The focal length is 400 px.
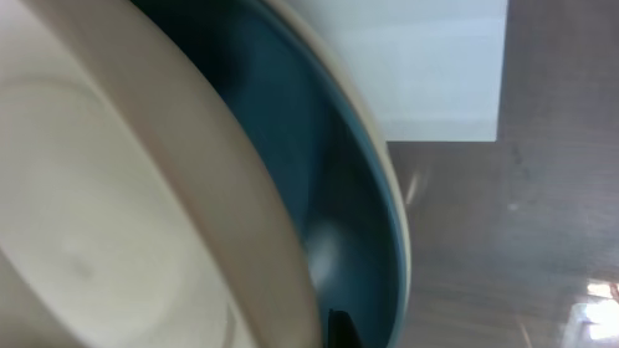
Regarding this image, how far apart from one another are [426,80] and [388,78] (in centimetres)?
1.4

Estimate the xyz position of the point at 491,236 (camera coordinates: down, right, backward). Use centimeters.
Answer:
(2.6, 7.6, -16.8)

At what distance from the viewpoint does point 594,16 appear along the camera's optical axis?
124mm

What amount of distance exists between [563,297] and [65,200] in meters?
0.198

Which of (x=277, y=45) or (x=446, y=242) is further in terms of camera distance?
(x=446, y=242)

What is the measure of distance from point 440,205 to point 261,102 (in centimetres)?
8.5

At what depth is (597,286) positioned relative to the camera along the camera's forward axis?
6.44 inches

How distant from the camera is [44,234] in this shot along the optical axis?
0.453 ft

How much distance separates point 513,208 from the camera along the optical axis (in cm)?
15.9

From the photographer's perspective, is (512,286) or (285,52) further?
(512,286)

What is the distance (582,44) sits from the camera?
0.128m

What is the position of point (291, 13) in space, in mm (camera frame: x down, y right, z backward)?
(-59, -7, -150)

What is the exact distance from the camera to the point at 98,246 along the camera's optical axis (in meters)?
0.133

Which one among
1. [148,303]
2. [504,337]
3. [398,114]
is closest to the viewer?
[148,303]

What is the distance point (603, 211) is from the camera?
0.149 m

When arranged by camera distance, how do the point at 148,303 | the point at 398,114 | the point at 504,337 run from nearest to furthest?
the point at 148,303 < the point at 398,114 < the point at 504,337

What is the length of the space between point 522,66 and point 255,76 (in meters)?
0.092

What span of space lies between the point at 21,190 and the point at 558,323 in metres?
0.222

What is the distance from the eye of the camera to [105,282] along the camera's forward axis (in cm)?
13.7

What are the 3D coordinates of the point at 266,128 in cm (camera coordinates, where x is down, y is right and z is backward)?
(-1.7, -1.6, -15.4)

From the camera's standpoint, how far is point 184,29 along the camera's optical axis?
0.477ft

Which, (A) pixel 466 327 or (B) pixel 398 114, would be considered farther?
(A) pixel 466 327

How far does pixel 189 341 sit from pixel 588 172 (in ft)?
0.496
